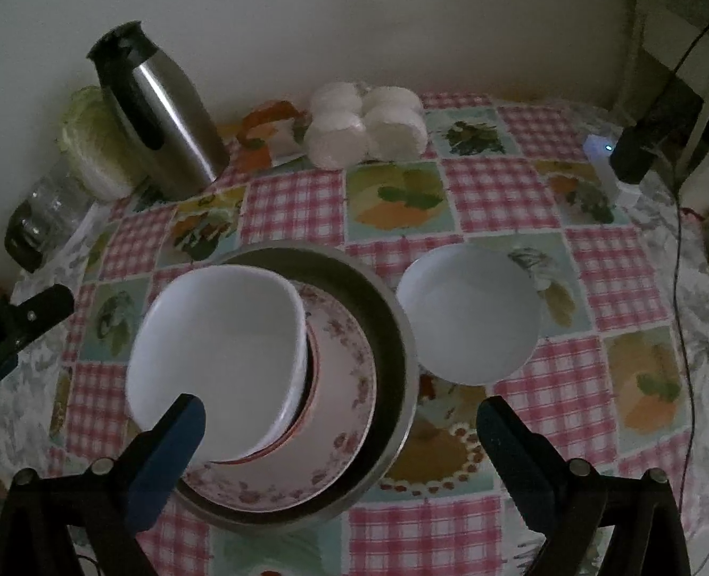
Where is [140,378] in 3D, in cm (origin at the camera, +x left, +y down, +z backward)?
(12.7, 5.3, -16.0)

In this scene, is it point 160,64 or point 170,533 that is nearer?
point 170,533

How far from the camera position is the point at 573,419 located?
0.223 metres

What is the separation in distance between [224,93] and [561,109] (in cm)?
58.8

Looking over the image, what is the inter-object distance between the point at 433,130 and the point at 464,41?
0.199 m

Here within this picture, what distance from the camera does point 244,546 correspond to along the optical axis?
20.3 centimetres

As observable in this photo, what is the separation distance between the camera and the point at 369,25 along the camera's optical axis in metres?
0.390

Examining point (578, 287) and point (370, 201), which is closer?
point (578, 287)

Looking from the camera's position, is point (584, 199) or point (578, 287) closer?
point (578, 287)

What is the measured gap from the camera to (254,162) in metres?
0.392

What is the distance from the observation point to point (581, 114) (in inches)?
16.39

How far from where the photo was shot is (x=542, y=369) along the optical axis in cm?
25.0

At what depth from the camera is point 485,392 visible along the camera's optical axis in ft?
0.821

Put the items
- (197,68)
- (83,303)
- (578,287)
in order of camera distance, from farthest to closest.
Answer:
(197,68) → (83,303) → (578,287)

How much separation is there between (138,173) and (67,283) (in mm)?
223

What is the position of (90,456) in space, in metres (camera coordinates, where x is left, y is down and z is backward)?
(0.309, 0.197, -0.252)

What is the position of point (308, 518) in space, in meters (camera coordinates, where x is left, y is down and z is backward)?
(0.027, 0.141, -0.164)

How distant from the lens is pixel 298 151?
1.300 feet

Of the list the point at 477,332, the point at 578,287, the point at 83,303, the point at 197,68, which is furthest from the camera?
the point at 197,68

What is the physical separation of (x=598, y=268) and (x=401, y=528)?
320 millimetres

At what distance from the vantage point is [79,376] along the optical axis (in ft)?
1.001

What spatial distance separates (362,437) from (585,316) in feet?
0.802

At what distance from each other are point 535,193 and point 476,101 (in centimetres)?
21.3
